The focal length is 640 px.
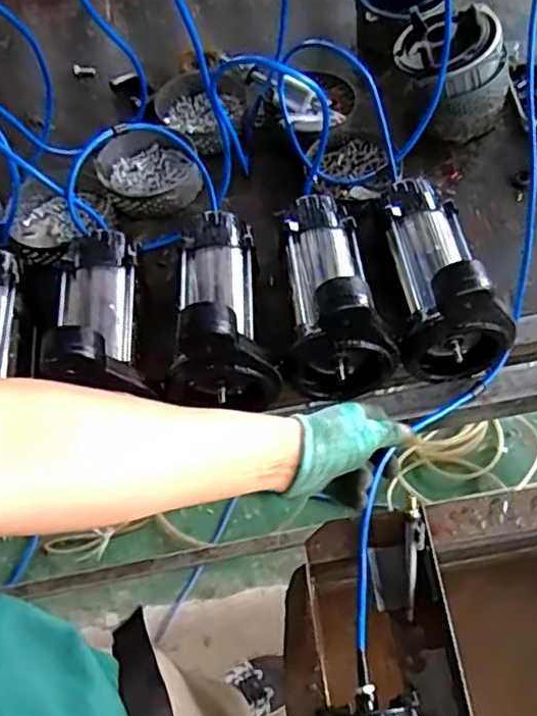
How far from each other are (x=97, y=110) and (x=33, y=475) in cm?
81.5

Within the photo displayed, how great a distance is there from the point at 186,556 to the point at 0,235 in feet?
2.282

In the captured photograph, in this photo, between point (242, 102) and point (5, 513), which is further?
point (242, 102)

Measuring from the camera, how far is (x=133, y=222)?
0.890 meters

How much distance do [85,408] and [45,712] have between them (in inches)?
7.27

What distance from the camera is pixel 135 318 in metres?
0.716

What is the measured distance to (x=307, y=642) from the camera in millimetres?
597

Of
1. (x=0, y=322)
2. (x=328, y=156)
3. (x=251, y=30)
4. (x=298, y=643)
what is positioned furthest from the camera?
(x=251, y=30)

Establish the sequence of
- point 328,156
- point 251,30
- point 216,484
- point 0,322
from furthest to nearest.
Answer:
point 251,30 > point 328,156 > point 0,322 > point 216,484

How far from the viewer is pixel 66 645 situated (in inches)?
17.40

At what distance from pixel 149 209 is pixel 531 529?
619 millimetres

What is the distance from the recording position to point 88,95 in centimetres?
107.4

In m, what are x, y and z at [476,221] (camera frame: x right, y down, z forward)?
(0.276, -0.181, 0.830)

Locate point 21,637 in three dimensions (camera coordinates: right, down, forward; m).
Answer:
(-0.159, 0.182, 0.429)

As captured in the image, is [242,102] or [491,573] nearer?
[491,573]

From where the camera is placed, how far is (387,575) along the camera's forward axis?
610 millimetres

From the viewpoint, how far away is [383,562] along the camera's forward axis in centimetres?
61.3

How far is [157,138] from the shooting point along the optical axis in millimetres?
929

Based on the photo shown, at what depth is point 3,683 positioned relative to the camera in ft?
1.260

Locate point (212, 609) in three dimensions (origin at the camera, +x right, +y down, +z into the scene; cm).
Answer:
(-11.7, 53.2, 136.6)

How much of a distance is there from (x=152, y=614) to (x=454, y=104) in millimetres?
1129

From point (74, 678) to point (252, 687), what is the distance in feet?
2.982
